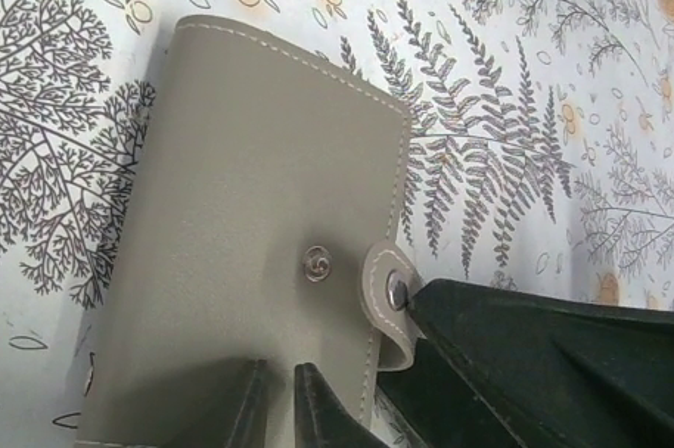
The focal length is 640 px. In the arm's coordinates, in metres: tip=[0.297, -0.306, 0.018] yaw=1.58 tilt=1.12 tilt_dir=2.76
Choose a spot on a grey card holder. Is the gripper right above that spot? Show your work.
Grey card holder: pixel (275, 152)
Where the gripper would land: (265, 375)
Offset right in the picture: about 0.004 m
Offset up in the picture: about 0.056 m
Picture right, in the arm's axes = (cos(yaw), sin(yaw)) = (cos(1.58), sin(1.58)) = (-0.009, 1.000)
Picture up, in the arm's axes = (-sin(yaw), cos(yaw)) = (-1.000, -0.009)
Move = offset right * picture right + offset up * picture up = 0.004 * (-0.009, 1.000) + 0.056 * (-1.000, -0.009) = (-0.056, 0.003) m
Goal = tip + move = (0.297, -0.306) + (-0.056, 0.003) = (0.241, -0.303) m
Length of the move = sqrt((-0.056)^2 + 0.003^2) = 0.056 m
Lined up (within 0.02 m)? 0.056 >= 0.02, so no
